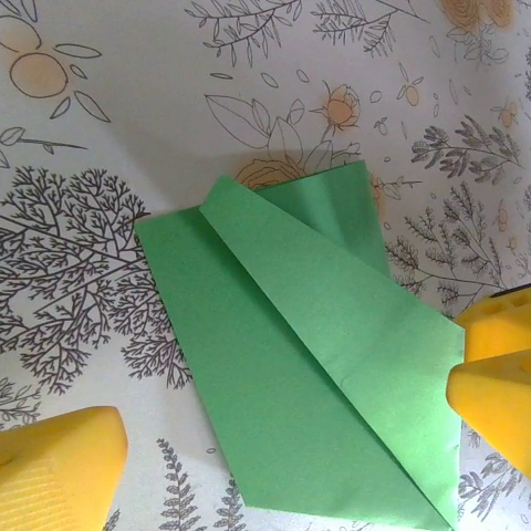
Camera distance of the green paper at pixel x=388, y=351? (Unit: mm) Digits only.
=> 168
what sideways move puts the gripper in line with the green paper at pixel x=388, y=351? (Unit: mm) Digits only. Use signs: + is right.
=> 21
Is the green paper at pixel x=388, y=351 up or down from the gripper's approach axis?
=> down
